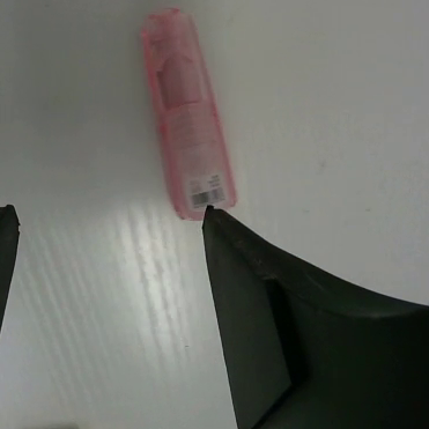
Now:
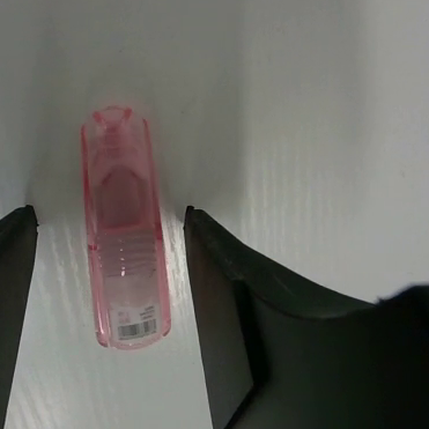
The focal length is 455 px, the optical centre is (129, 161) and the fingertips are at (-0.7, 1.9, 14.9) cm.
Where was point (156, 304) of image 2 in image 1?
[221, 173]
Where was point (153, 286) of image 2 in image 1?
[216, 156]
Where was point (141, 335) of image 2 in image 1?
[212, 202]
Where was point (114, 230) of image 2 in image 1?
[178, 108]
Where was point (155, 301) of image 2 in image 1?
[219, 170]
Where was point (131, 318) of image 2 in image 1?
[201, 186]
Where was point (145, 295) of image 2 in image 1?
[210, 164]
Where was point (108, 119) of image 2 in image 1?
[163, 18]
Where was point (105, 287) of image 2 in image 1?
[176, 160]
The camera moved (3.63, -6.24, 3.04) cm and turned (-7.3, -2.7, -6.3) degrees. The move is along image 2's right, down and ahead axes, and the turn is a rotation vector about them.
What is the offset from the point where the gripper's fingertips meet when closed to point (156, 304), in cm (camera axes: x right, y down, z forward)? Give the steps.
Match in image 1: (221, 173)
Lens distortion: small
With the camera's turn undone = (221, 173) rotated by (7.3, 2.7, 6.3) degrees = (245, 126)
Parallax in y = 126 - 304 = -178 px
Pixels from centre = 126 - 161 = -35 px
Depth = (focal length × move down - pixels from centre × move ahead) / parallax = (455 × (-6.24) - (-35) × 3.04) / (-178) = (-2839.2 - (-106.4)) / (-178) = -2732.8 / (-178) = 15.4 cm
Right of the camera = (x - centre x) × depth / focal length = (156 - 129) × 15.4 / 455 = 0.9 cm
Down from the camera = (y - centre y) × depth / focal length = (304 - 161) × 15.4 / 455 = 4.8 cm
Offset = (right, down, depth) - fingertips = (0.9, 4.8, 15.4) - (-0.7, 1.9, 14.9) = (1.6, 2.9, 0.5) cm
Would the fingertips close on that exact spot? no
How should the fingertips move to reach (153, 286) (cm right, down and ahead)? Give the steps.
Match in image 1: (216, 156)
Lens distortion: small
With the camera's turn undone = (216, 156) rotated by (7.3, 2.7, 6.3) degrees = (242, 108)
Parallax in y = 108 - 286 = -178 px
Pixels from centre = 108 - 161 = -53 px
Depth = (focal length × move down - pixels from centre × move ahead) / parallax = (455 × (-6.24) - (-53) × 3.04) / (-178) = (-2839.2 - (-161.12)) / (-178) = -2678.08 / (-178) = 15.0 cm
Right of the camera = (x - centre x) × depth / focal length = (153 - 129) × 15.0 / 455 = 0.8 cm
Down from the camera = (y - centre y) × depth / focal length = (286 - 161) × 15.0 / 455 = 4.1 cm
Offset = (right, down, depth) - fingertips = (0.8, 4.1, 15.0) - (-0.7, 1.9, 14.9) = (1.5, 2.2, 0.1) cm
Would the fingertips close on that exact spot? maybe
